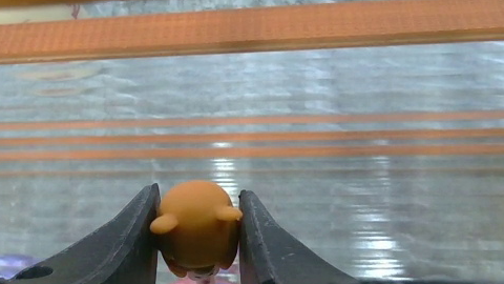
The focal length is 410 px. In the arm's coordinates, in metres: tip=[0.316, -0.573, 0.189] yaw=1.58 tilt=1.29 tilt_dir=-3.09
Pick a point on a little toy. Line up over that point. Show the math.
Little toy: at (196, 230)
Where the gripper would land: (202, 200)
Offset right in the image ≈ 0.004 m
Offset up in the image ≈ -0.017 m
Image right, in the arm's axes = (cos(yaw), sin(yaw)) = (cos(1.58), sin(1.58)) = (-0.009, 1.000)
Image up, in the arm's axes = (-sin(yaw), cos(yaw)) = (-1.000, -0.009)
Move = offset right × image right + offset up × image up = 0.004 × (-0.009, 1.000) + (-0.017) × (-1.000, -0.009) = (0.017, 0.004) m
Target = tip + move = (0.316, -0.573) + (0.017, 0.004) = (0.333, -0.569) m
Distance to move = √(0.017² + 0.004²) = 0.017 m
Lined up already (within 0.02 m)? 0.017 < 0.02, so yes
